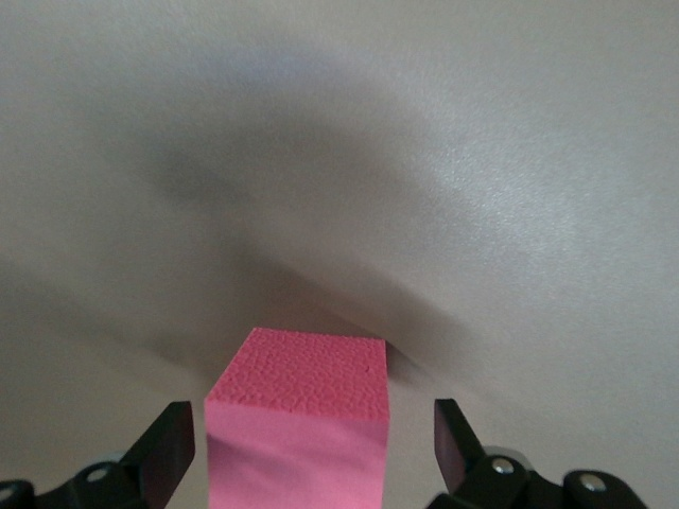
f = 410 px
- Guess how far the pink-red block at [301, 414] is from the lens. Measure in centimetres. Just the number.
= 12.2
